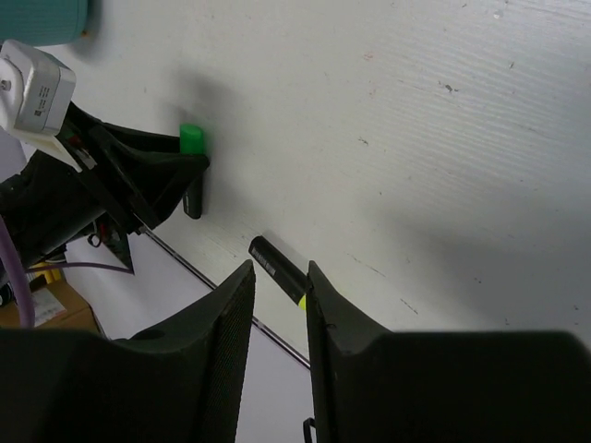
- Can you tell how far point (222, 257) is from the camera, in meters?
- 0.414 meters
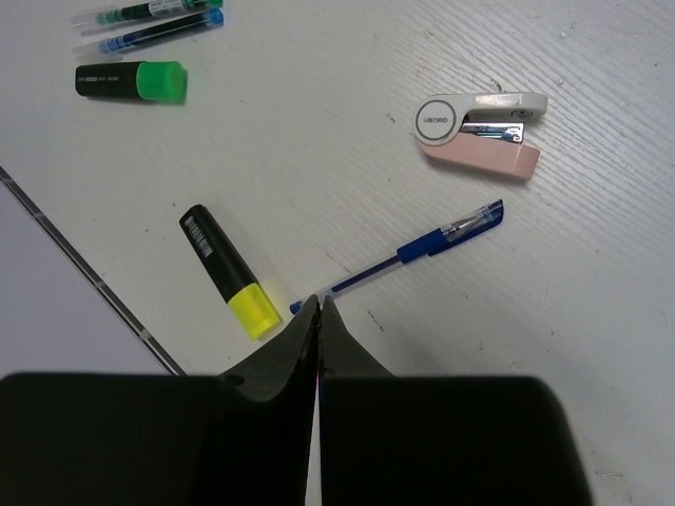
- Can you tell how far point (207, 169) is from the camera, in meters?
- 0.302 meters
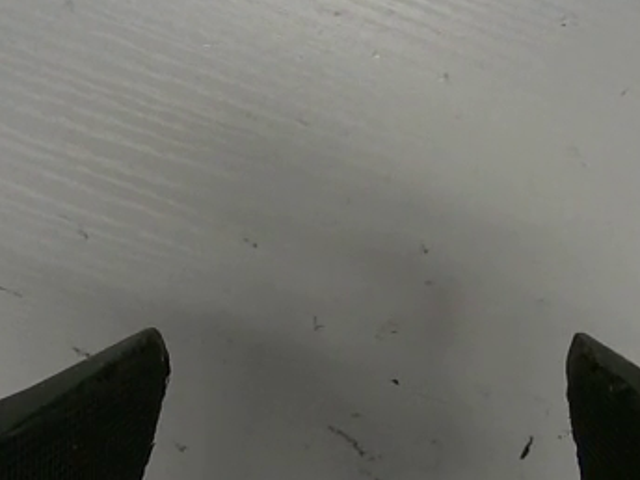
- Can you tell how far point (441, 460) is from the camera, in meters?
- 0.234 meters
